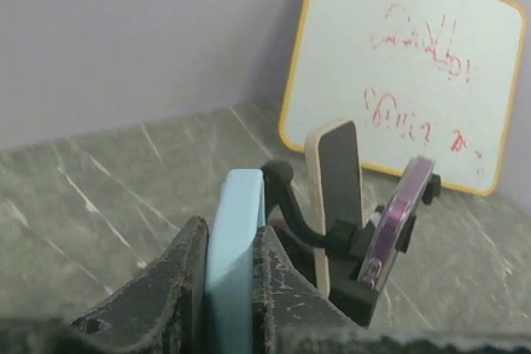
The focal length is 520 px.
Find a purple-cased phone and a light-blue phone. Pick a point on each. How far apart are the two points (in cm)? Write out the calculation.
Purple-cased phone: pixel (416, 177), depth ≈ 26.6 cm
Light-blue phone: pixel (241, 199), depth ≈ 14.6 cm
Gap in the image plane ≈ 8.6 cm
Depth gap = 26.6 - 14.6 = 12.0 cm
Distance = √(gap in the image plane² + depth gap²) = √(8.6² + 12.0²) = 14.8 cm
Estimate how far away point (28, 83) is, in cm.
44.4
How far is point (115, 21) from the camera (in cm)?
47.6
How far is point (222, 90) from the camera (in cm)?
66.6
